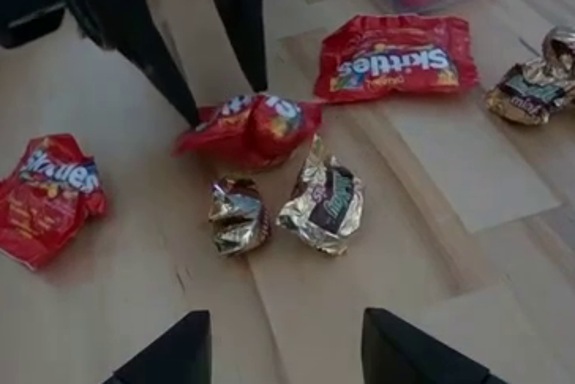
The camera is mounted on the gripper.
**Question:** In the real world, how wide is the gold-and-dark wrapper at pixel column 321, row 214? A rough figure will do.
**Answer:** 3 centimetres.

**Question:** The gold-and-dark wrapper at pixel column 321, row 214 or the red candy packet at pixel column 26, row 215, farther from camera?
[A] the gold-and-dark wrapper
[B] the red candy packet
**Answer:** B

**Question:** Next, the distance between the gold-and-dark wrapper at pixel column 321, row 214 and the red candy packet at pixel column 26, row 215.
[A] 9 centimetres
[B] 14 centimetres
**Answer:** B

